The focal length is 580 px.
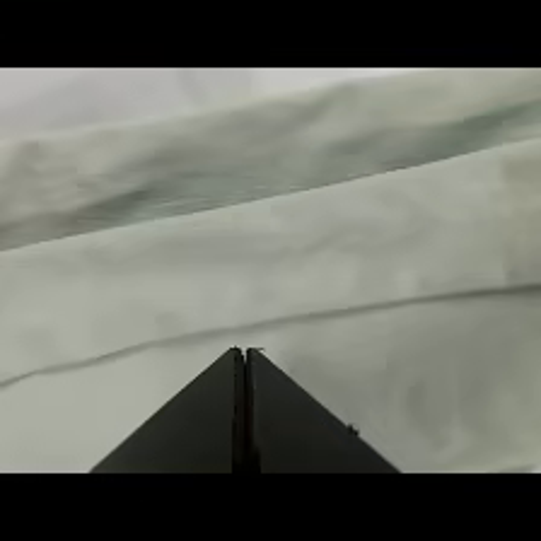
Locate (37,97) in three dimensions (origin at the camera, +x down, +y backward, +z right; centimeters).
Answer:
(-7.1, -22.7, -8.4)

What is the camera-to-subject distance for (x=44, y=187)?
22.8 cm

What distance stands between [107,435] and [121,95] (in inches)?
5.58

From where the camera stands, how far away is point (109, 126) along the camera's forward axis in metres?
0.241

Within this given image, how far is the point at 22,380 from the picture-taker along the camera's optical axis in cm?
22.2

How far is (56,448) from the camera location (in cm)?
22.5

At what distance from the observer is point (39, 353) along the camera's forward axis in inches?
8.79

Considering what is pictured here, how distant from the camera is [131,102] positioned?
248mm

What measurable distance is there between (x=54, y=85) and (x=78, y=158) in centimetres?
3.0

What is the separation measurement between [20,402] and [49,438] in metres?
0.018

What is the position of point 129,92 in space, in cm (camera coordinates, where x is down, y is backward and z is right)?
(-8.0, -24.8, -5.3)

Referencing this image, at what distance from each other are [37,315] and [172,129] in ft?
0.310

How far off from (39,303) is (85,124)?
0.075 meters

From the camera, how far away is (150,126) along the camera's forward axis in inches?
9.65

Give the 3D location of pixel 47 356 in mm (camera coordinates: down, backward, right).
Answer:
(30, -224, -79)

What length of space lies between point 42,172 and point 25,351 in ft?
0.229

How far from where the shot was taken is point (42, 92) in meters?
0.228

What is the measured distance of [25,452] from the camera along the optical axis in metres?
0.220
